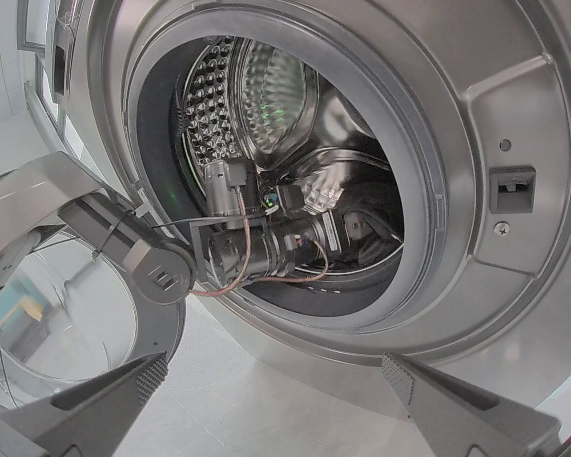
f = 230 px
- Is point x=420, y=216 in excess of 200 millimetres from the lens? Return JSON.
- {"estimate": false}
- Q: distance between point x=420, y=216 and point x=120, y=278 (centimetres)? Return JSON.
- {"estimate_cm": 38.0}
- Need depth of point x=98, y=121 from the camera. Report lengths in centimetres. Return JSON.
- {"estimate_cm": 22.7}
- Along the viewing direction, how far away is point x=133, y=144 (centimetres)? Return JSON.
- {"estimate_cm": 21.5}
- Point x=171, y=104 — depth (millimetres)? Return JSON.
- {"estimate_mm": 222}
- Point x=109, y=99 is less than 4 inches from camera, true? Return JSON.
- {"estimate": false}
